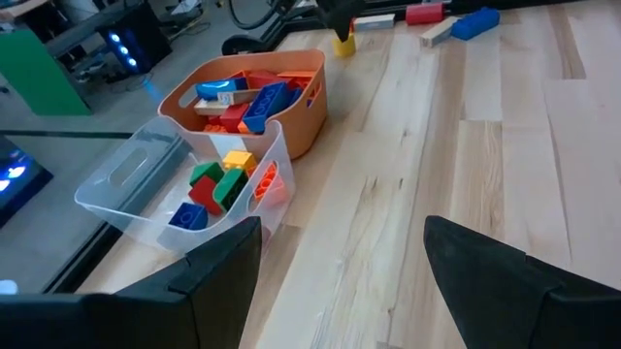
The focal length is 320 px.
Operator: Relative to the bigger blue block @ (190, 218), is a rightward gripper move in the camera view a move away from or toward it?
Robot: Away from.
Operator: Compared with panning left, does panning the camera right carry less or more chance of the bigger blue block @ (190, 218) blocking the middle of the view?
Robot: Less.
Operator: If the red block @ (201, 193) gets towed away from the middle of the image, which side goes first, right or left?
Robot: Left.
Operator: If a curtain were drawn across the photo starting from the left edge, would the long blue block @ (208, 88) be hidden before the centre is?
Robot: Yes.
Operator: To tow the long blue block @ (208, 88) toward the nearer side edge of the picture, do you pull it right?
Robot: No.
Operator: Once the picture is rotated 180 degrees, which would have the larger top-origin y pixel value, the long blue block @ (208, 88) or the bigger blue block @ (190, 218)?
Robot: The long blue block.
